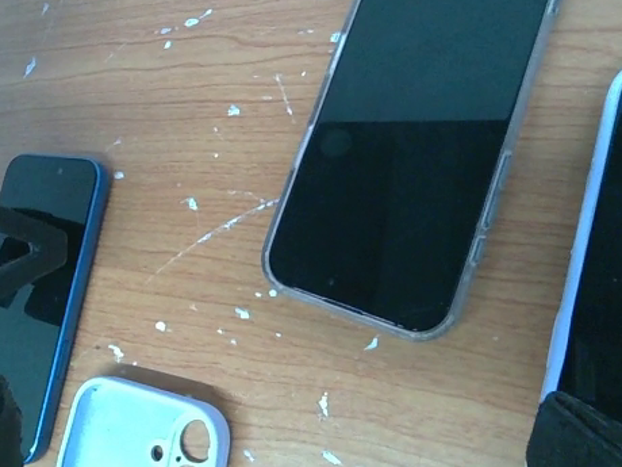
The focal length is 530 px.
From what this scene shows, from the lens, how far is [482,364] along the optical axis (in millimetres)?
180

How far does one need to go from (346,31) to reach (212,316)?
129mm

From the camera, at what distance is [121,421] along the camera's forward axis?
0.22m

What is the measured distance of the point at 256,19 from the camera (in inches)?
9.67

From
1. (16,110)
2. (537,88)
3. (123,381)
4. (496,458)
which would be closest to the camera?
(496,458)

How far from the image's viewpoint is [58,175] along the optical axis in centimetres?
25.6

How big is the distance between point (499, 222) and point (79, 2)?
262 mm

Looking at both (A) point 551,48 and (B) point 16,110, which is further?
(B) point 16,110

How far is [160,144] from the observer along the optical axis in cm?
25.0

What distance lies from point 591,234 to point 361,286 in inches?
2.89

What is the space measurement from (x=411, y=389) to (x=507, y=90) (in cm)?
10.8

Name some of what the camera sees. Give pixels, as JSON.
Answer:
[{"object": "clear case", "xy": [419, 127]}]

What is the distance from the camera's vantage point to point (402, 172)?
0.635ft

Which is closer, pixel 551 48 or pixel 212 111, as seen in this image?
pixel 551 48

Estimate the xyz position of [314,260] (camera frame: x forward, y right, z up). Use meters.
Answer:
(0.197, 0.001, -0.010)

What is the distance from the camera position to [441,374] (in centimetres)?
18.4

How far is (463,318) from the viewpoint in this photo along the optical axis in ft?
0.61

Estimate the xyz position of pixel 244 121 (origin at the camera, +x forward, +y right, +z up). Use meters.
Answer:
(0.236, -0.030, 0.050)
